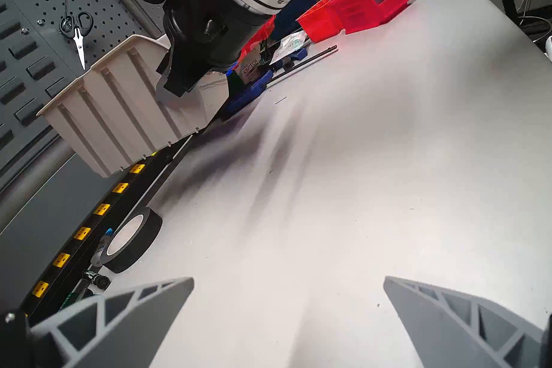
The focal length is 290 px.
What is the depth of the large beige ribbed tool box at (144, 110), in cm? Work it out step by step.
Real size ≈ 12.6 cm
Edges: (101, 58), (172, 143)
Apparent size = √((172 - 101)² + (143 - 58)²) = 111 px
Distance = focal length × real size / apparent size = 290 × 12.6 / 111 = 32.9 cm
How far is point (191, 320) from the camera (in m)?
0.243
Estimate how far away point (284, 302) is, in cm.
20.0
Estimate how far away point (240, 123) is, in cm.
58.5
